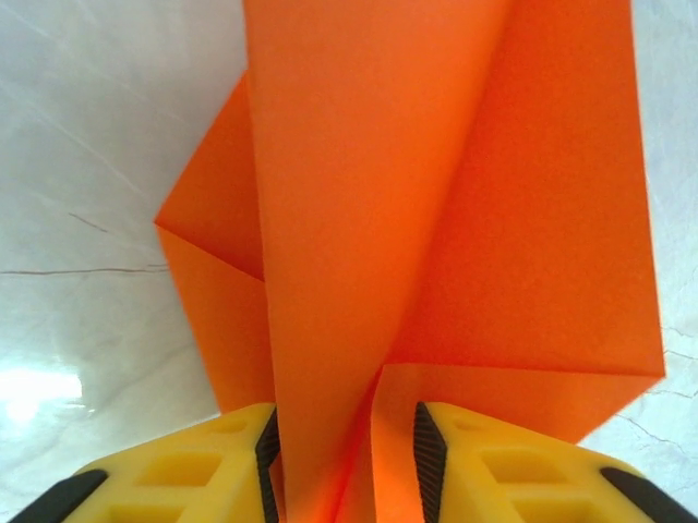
Question: Compute the norm of the vector from pixel (179, 198) to pixel (550, 56). (Unit: cm) Use a full sentence.
Answer: distance from pixel (179, 198) to pixel (550, 56) is roughly 8.7 cm

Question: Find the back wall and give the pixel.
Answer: I can't find the back wall in this picture.

Question: How far off is the orange paper at (436, 218) from whoever took this picture? (Unit: cm) Use a full sentence.
Answer: The orange paper at (436, 218) appears at a camera distance of 9.8 cm.

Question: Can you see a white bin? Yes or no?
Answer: no

Question: Looking at this photo, what's the depth of pixel (617, 128)? (Unit: cm) Use a full sentence.
Answer: Pixel (617, 128) appears at a camera distance of 9.6 cm.

